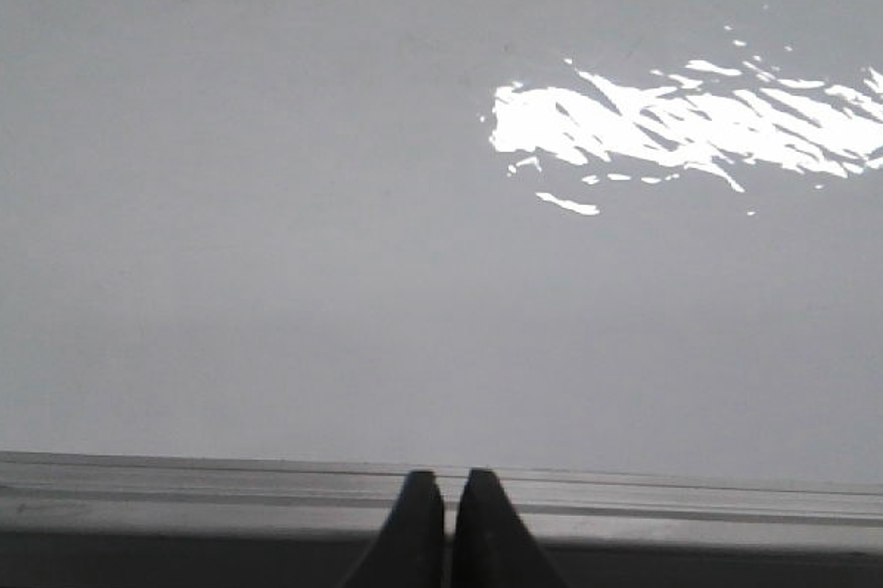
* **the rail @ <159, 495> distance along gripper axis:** 5.3 centimetres
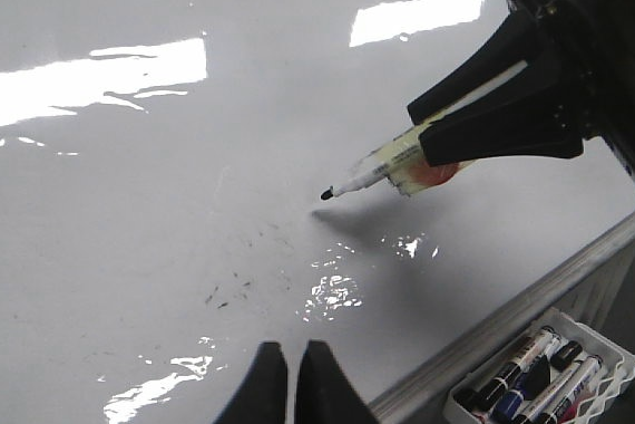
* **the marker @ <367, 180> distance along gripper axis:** 18.8 centimetres
